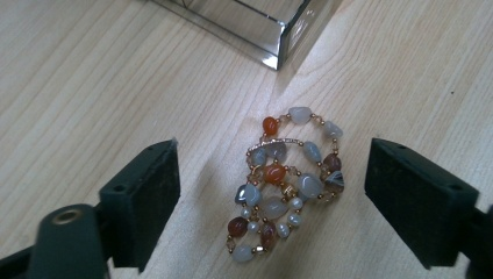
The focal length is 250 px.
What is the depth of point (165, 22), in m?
0.146
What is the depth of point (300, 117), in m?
0.126
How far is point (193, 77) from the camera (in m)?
0.137
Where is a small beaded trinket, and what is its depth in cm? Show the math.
Position in the image: (262, 212)
Edges: (277, 238), (311, 110)
Span in the image = sqrt((311 - 277)^2 + (238 - 110)^2) = 132 px
True span ≈ 6.3 cm
Distance = focal length * true span / span in the image = 250 * 6.3 / 132 = 11.9 cm
